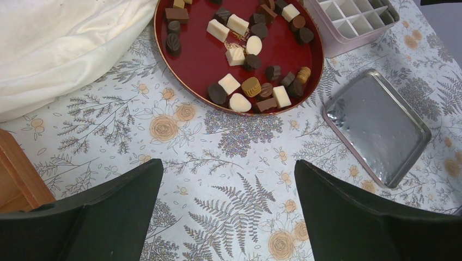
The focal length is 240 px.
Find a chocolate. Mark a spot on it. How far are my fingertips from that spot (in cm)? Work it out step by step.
Where the fingertips would meet: at (228, 162), depth ≈ 14.9 cm
Chocolate: at (172, 43), depth ≈ 36.5 cm
Ahead = object depth - fingertip depth = 36.5 - 14.9 = 21.6 cm
Right of the fingertips ≈ -9.1 cm
Down from the fingertips ≈ -15.9 cm
Total distance = √(ahead² + right² + down²) = √(21.6² + (-9.1)² + (-15.9)²) = 28.3 cm
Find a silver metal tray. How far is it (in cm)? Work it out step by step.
Location: (382, 130)
Opposite edges: (344, 87), (412, 165)
Size in pixels = √((412 - 344)² + (165 - 87)²) = 103 px
Actual size ≈ 19.1 cm
Depth = focal length · actual size / size in pixels = 240 · 19.1 / 103 = 44.5 cm
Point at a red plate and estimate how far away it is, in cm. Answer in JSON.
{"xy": [199, 67], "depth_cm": 37.9}
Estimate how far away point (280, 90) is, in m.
0.39
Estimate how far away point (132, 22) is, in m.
0.34
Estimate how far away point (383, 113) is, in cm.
45.7
